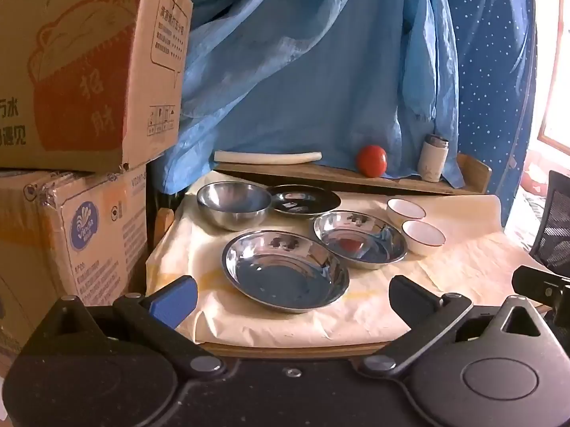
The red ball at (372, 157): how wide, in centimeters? It measures about 7.4 centimeters.
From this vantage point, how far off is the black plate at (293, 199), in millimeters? Roughly 656 millimeters from the viewpoint.
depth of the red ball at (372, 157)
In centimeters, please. I'd estimate 67.1 centimeters.
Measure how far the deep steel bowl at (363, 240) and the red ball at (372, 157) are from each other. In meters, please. About 0.216 meters, straight-line.
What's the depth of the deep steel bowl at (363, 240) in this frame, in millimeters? 558 millimeters from the camera.
